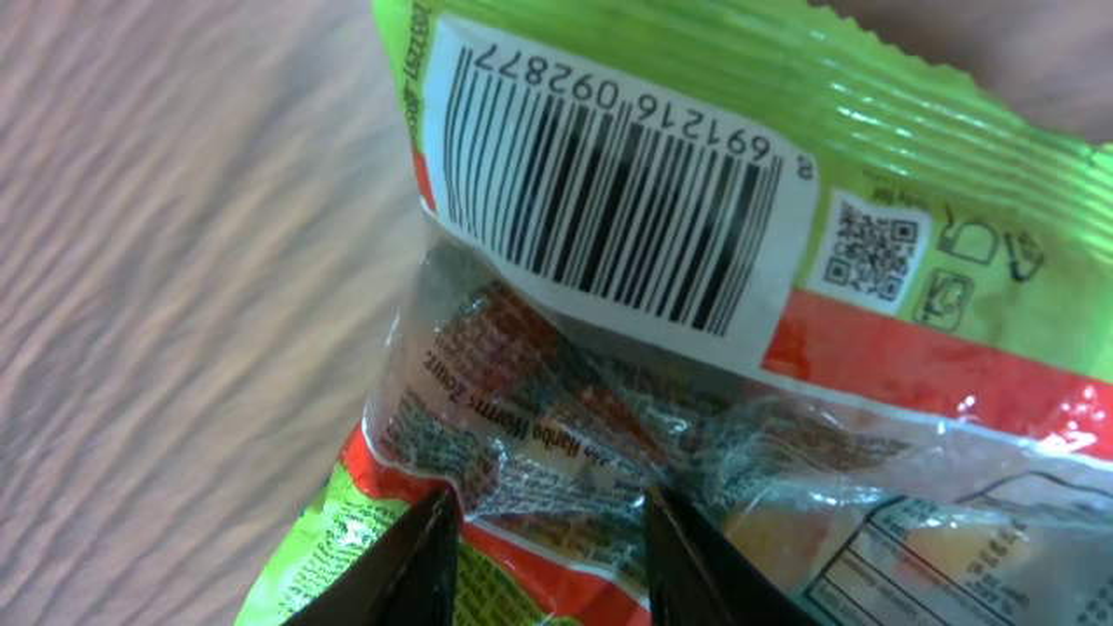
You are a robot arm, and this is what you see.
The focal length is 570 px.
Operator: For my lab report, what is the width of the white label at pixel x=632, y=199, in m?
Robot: 0.035 metres.
